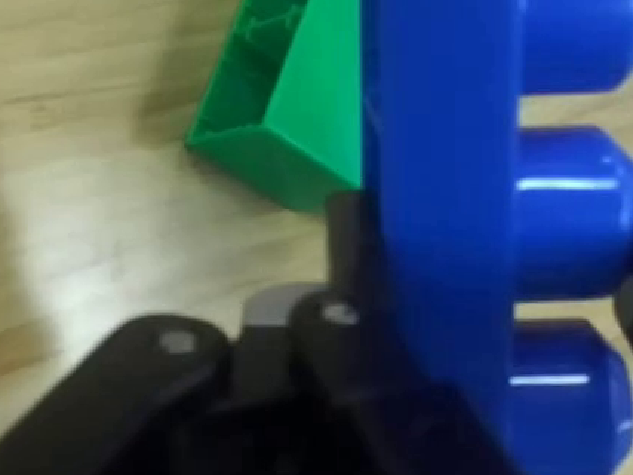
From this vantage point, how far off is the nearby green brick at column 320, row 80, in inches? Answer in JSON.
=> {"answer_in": 9.5}
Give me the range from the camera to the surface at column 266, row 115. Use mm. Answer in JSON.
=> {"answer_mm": 232}
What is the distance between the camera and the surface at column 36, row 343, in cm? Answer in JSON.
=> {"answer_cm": 22.8}
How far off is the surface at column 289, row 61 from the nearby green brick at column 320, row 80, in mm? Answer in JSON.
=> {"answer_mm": 9}
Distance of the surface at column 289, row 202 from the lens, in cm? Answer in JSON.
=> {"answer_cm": 26.6}
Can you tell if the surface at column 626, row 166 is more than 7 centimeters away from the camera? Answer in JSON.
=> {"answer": true}
